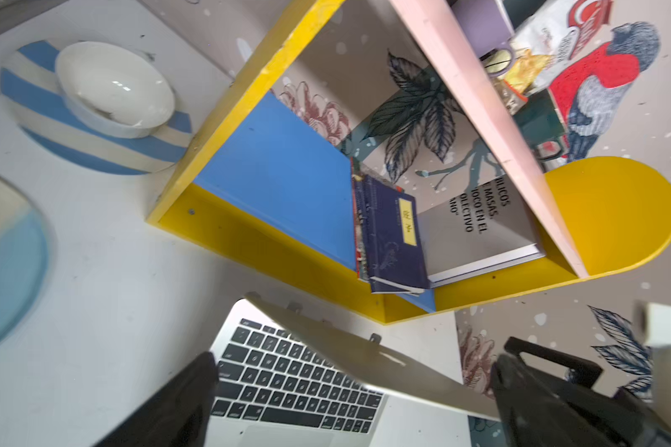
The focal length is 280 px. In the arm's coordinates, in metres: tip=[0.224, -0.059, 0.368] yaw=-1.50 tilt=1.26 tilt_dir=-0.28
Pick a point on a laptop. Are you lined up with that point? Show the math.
Laptop: pixel (308, 381)
Going straight down, the gripper lands at: (104, 410)
Offset right in the picture ~ 0.183 m
Offset up in the picture ~ 0.031 m
Picture right, in the arm's axes = (cos(yaw), sin(yaw)) = (cos(-1.50), sin(-1.50)) = (0.071, -0.997)
Picture up, in the arm's axes = (-sin(yaw), cos(yaw)) = (0.997, 0.071)
Move = offset right * picture right + offset up * picture up = 0.183 * (0.071, -0.997) + 0.031 * (0.997, 0.071) = (0.044, -0.180) m
New position = tip + move = (0.224, -0.059) + (0.044, -0.180) = (0.268, -0.239) m
Length of the move = sqrt(0.044**2 + (-0.180)**2) = 0.185 m
Lined up (within 0.02 m)? 0.185 >= 0.02, so no
